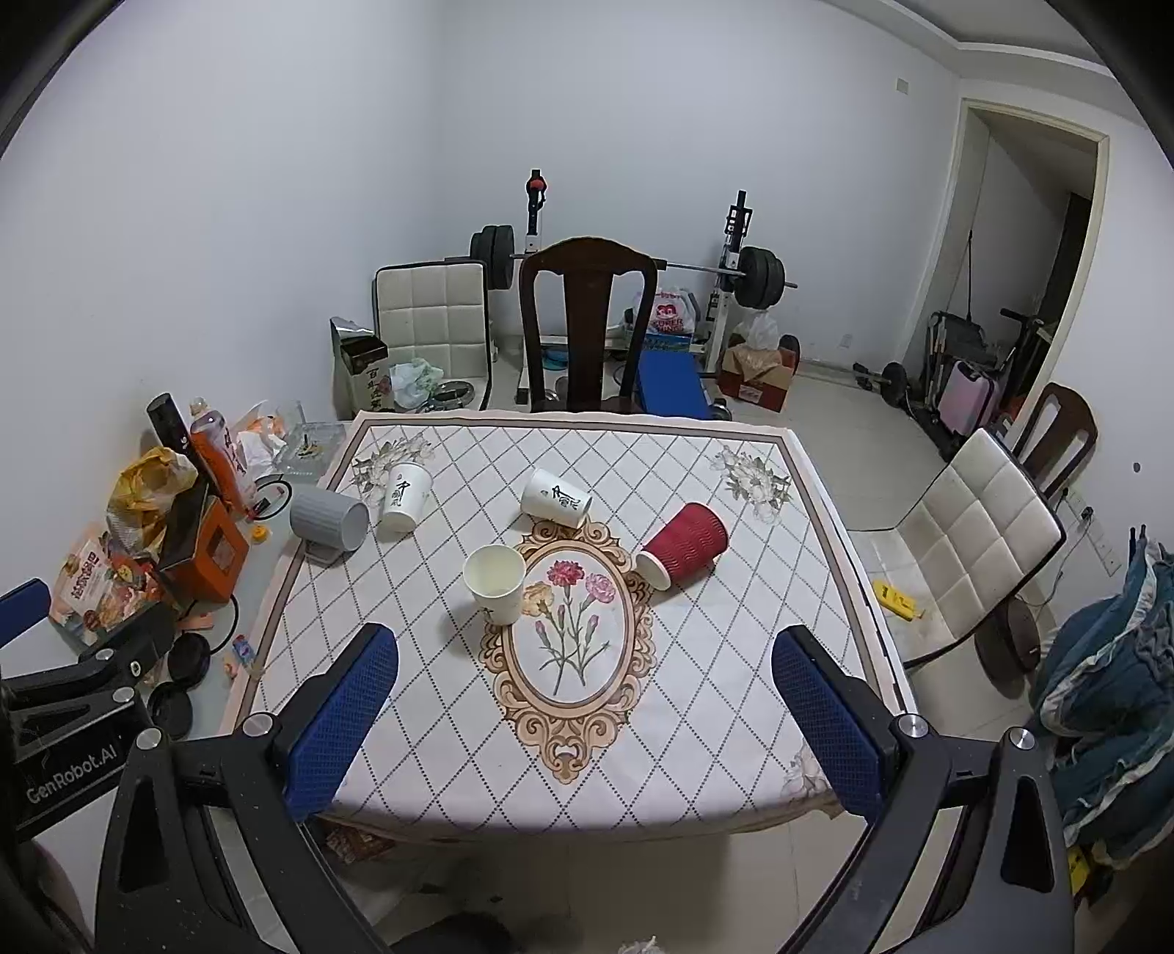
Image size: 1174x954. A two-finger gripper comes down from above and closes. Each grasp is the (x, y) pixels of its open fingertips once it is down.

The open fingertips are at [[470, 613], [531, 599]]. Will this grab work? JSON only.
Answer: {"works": true}

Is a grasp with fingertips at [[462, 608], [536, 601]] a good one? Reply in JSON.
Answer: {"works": true}

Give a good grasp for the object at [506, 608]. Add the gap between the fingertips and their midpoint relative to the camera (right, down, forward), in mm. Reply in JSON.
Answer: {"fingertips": [[471, 616], [531, 590]], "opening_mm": 78, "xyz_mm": [-96, 123, 515]}

